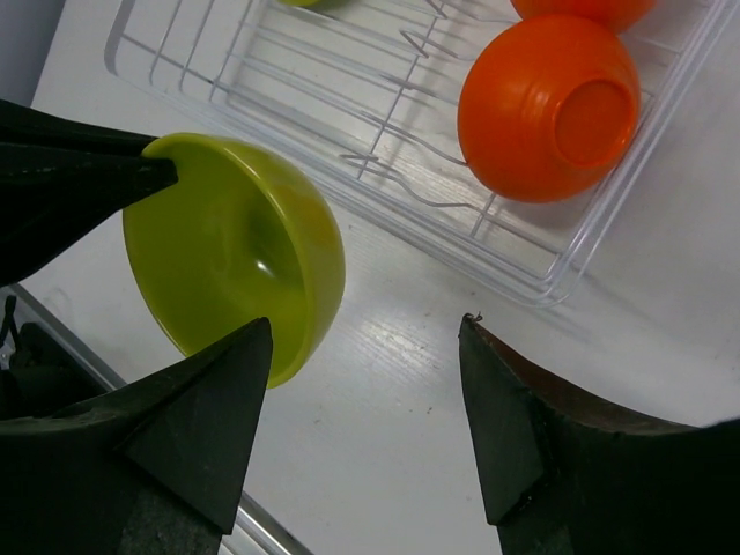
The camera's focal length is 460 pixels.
A card covers exactly one half of the image, left or right. Which half must it be if the orange bowl near 548,110 is hidden?
right
To slip past the orange bowl near 548,110 without contact, should the gripper travel along the left or right part of the frame?
left
